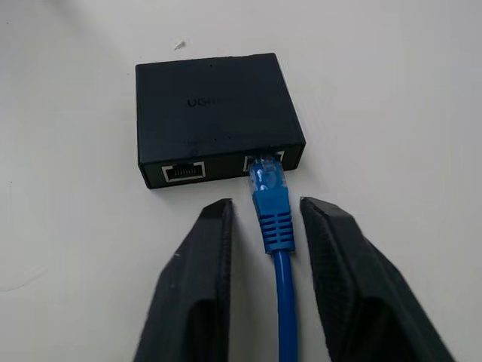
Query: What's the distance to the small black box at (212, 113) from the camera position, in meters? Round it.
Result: The camera sees the small black box at (212, 113) at a depth of 0.11 meters.
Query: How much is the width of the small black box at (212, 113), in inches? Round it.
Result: The small black box at (212, 113) has a width of 2 inches.
